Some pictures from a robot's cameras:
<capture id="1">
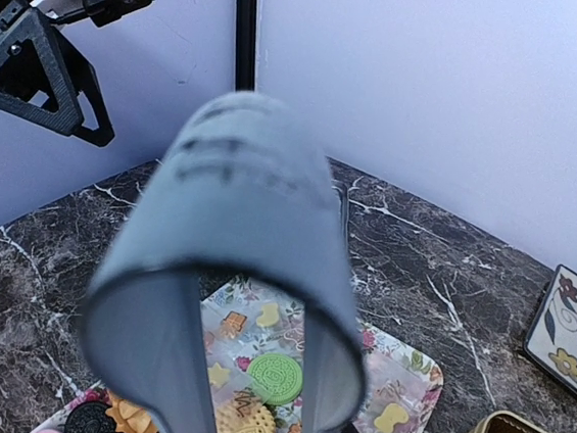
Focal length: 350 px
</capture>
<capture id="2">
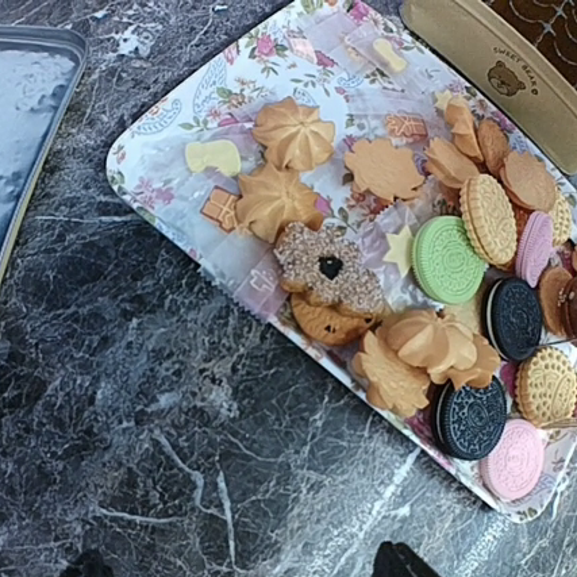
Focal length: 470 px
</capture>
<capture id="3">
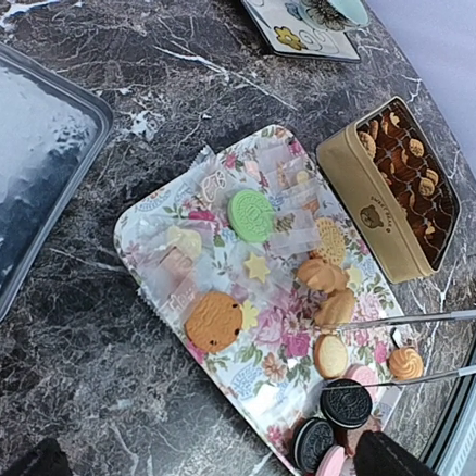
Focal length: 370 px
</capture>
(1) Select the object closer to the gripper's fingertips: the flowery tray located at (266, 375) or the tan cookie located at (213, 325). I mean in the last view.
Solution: tan cookie
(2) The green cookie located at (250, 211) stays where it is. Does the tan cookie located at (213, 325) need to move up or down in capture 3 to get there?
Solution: up
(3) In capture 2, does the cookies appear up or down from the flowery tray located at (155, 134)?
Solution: down
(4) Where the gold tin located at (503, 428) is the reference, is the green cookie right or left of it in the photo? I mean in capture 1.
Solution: left
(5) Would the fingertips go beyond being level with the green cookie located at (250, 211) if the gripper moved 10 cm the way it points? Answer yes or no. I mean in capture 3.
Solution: no
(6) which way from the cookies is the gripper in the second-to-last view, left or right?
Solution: left
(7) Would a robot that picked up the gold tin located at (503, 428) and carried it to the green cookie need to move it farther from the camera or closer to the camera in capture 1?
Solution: farther
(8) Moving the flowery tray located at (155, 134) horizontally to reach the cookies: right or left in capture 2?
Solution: right
